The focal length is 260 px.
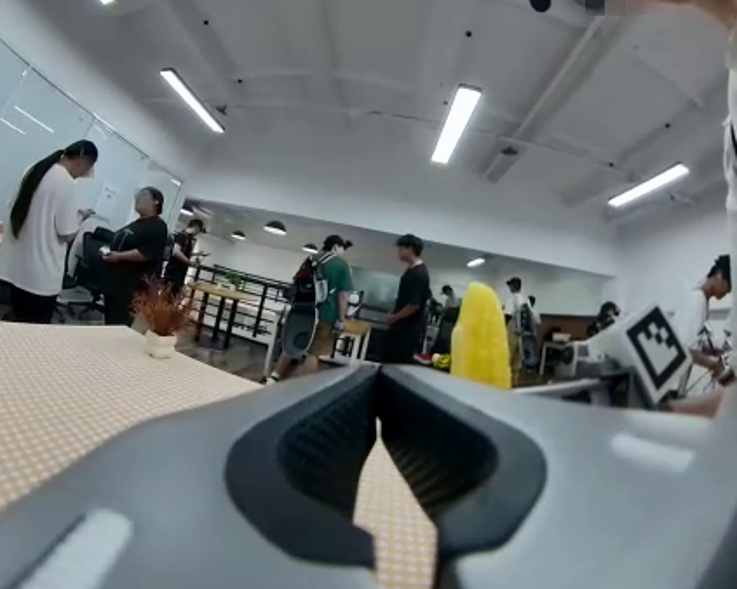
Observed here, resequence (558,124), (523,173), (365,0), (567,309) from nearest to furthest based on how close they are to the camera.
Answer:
(365,0), (558,124), (523,173), (567,309)

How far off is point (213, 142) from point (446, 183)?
14.299 feet

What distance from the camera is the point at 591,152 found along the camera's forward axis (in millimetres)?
2570

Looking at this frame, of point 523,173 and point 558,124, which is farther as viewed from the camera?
point 523,173

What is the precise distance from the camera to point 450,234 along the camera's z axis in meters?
3.902

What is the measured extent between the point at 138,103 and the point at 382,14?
3.439 metres

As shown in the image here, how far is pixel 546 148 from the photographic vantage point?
223.6 cm

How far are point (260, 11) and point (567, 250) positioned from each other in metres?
5.561

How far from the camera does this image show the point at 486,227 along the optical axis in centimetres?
387.8

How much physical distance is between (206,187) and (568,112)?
18.353 ft

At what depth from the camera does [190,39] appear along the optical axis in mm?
1750

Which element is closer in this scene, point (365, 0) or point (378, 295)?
point (365, 0)

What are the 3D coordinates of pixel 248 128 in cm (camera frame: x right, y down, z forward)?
(-222.1, -291.5, 386.3)

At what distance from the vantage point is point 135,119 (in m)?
2.351

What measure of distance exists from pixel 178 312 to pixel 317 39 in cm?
309.8

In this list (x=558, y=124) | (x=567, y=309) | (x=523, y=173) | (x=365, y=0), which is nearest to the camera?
(x=365, y=0)

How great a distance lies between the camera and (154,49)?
190.2 cm

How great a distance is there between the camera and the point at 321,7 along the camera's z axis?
1.596m

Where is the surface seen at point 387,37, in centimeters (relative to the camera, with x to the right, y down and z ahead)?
(20.5, -261.4, 189.3)

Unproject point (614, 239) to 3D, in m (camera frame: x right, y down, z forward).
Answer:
(4.588, -0.773, 3.786)

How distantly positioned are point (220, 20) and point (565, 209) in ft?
19.271

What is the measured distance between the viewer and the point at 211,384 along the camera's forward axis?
2.467 feet

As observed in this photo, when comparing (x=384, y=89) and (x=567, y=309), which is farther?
(x=567, y=309)
